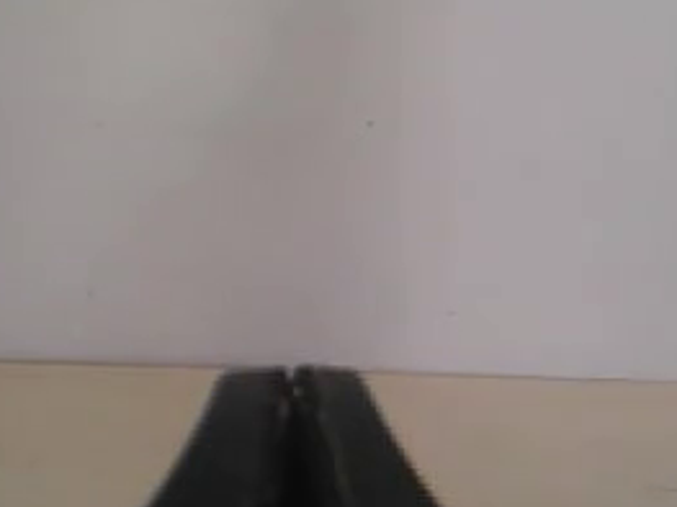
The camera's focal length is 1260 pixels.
How far are the surface at x=428, y=467 and the surface at x=91, y=400 from each other?
Answer: 7.4 inches.
What depth would a depth sensor at the camera report for the surface at x=256, y=86?
Answer: 28.1 inches.
What's the depth of the surface at x=91, y=400 in this frame?
Answer: 27.5 inches.
